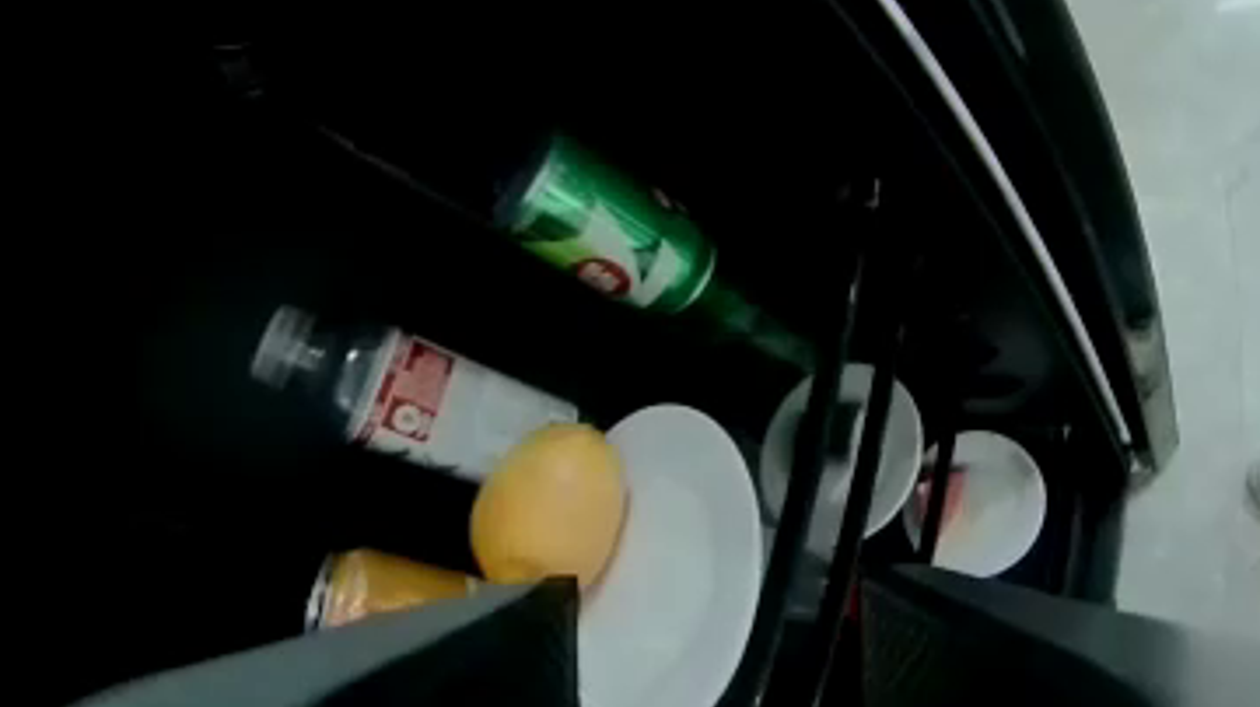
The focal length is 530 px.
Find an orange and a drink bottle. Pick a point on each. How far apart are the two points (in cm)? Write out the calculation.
Orange: at (547, 505), depth ≈ 21.0 cm
Drink bottle: at (411, 393), depth ≈ 23.6 cm
Difference in the image plane ≈ 8.7 cm
Depth difference = 23.6 − 21.0 = 2.6 cm
Distance = √(difference in the image plane² + depth difference²) = √(8.7² + 2.6²) = 9.1 cm
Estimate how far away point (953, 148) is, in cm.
20.5
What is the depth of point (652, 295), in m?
0.28
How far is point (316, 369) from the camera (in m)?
0.22
